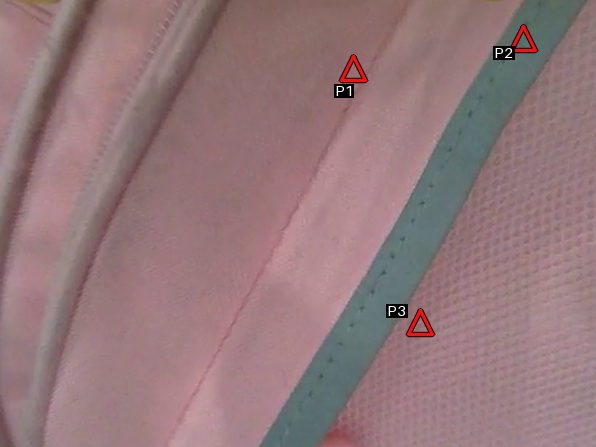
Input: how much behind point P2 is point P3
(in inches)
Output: Point P3 is more remote from the camera than point P2 by 0.8 inches.
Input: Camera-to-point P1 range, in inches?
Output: The distance between the lens and point P1 is 4.3 inches.
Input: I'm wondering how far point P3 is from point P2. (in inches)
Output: Taking depth into account, point P2 and point P3 are 2.4 inches apart.
